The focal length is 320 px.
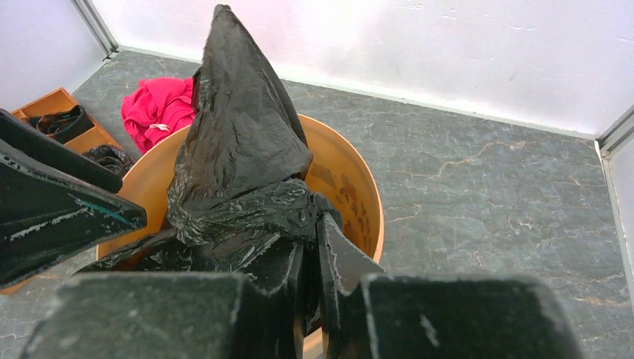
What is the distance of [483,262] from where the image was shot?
1.578ft

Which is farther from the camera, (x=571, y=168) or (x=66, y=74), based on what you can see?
(x=66, y=74)

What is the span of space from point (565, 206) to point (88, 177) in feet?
2.13

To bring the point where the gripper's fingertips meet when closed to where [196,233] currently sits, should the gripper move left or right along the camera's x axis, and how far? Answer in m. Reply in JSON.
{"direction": "left", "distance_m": 0.053}

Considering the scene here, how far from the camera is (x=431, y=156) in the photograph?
0.60 metres

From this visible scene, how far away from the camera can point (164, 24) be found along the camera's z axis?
755 millimetres

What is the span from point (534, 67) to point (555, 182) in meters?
0.20

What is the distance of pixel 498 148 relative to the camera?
1.976 feet

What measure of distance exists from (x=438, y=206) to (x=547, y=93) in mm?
307

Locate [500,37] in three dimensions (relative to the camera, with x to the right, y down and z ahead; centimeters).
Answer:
(31.5, -24.3, 54.5)

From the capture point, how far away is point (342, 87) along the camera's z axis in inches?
28.00

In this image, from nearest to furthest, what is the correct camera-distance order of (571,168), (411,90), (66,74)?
(571,168)
(411,90)
(66,74)

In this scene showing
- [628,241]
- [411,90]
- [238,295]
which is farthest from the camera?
[411,90]

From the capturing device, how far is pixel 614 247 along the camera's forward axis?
0.49 metres

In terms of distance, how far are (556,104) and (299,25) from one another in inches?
20.31

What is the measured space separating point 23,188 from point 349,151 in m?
0.23

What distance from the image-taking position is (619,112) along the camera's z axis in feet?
1.90

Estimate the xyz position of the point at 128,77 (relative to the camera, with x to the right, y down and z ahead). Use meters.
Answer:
(-0.445, -0.246, 0.766)

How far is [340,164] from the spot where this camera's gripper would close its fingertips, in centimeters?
18.6

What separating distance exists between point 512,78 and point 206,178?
636mm

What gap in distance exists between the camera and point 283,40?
68.4 cm

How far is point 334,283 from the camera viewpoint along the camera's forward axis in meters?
0.07

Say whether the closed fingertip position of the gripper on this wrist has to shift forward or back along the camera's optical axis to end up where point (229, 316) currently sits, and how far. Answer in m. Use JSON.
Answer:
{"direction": "back", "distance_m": 0.114}

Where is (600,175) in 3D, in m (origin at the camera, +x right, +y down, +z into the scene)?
(0.499, -0.009, 0.560)

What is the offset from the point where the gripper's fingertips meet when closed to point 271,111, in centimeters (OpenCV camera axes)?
(-1.9, -4.9, 0.3)

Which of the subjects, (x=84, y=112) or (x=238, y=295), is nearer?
(x=238, y=295)

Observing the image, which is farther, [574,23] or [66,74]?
[66,74]
